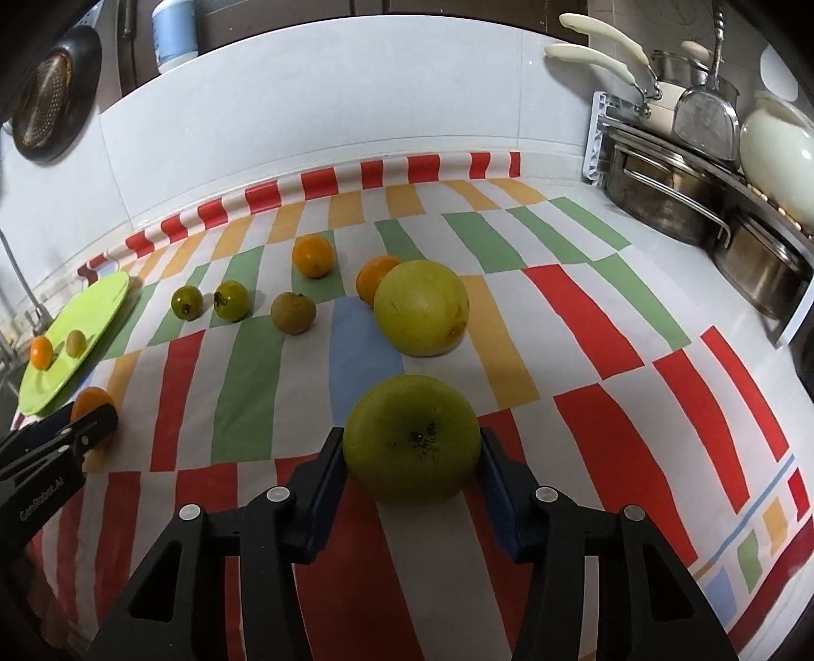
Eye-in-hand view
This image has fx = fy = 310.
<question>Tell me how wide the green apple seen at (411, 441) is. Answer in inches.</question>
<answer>~1.7in</answer>
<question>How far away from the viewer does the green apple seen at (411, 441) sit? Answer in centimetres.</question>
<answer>~9.1cm</answer>
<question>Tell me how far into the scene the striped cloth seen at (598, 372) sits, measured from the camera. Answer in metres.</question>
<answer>~0.158m</answer>
